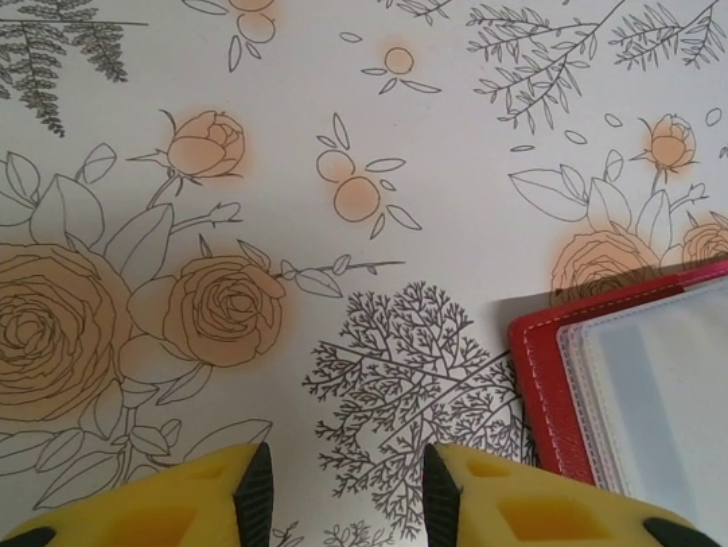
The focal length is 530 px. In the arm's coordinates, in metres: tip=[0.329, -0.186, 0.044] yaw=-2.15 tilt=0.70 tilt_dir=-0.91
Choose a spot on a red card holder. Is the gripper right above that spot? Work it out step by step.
Red card holder: at (536, 352)
Spot straight below the gripper: (315, 449)
Offset right in the image ≈ 0.055 m
Offset up in the image ≈ 0.022 m
Image right, in the arm's axes = (cos(yaw), sin(yaw)) = (cos(-2.15), sin(-2.15)) = (-0.547, -0.837)
Image up, in the arm's axes = (-sin(yaw), cos(yaw)) = (0.837, -0.547)
Move = offset right × image right + offset up × image up = 0.055 × (-0.547, -0.837) + 0.022 × (0.837, -0.547) = (-0.012, -0.058) m
New position = tip + move = (0.329, -0.186) + (-0.012, -0.058) = (0.317, -0.244) m
Distance to move = √((-0.012)² + (-0.058)²) = 0.059 m
Lined up (within 0.02 m)? 0.059 ≥ 0.02, so no
